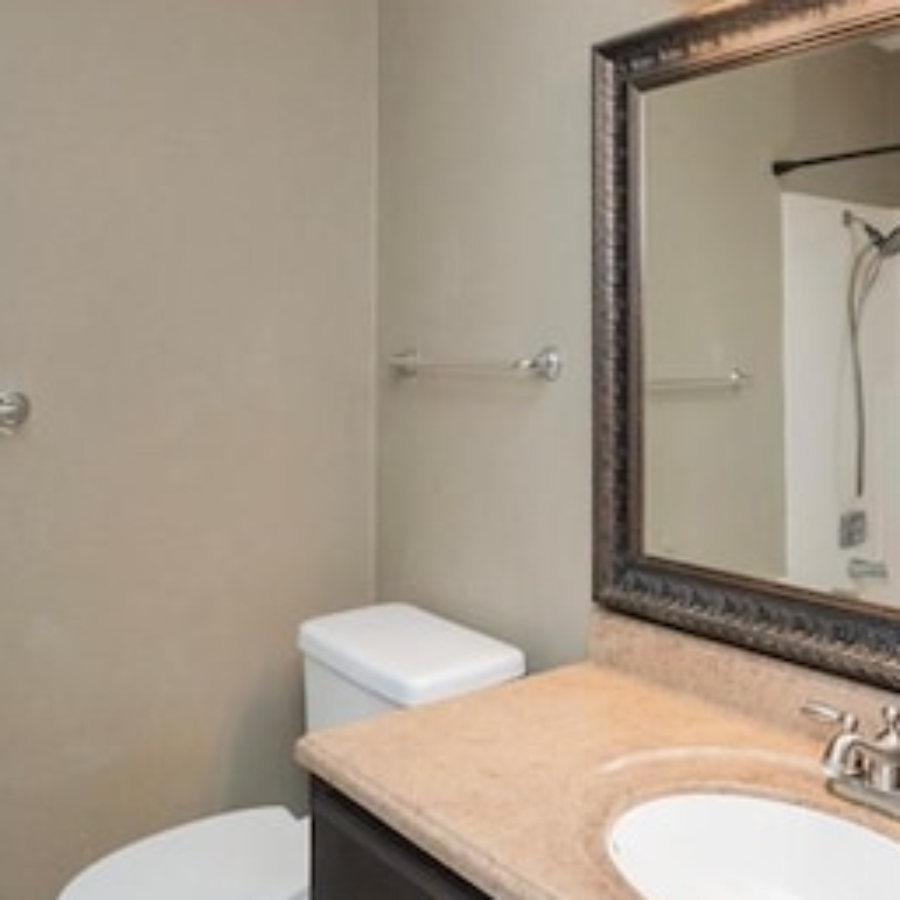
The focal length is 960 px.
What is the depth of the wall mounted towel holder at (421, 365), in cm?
179.0
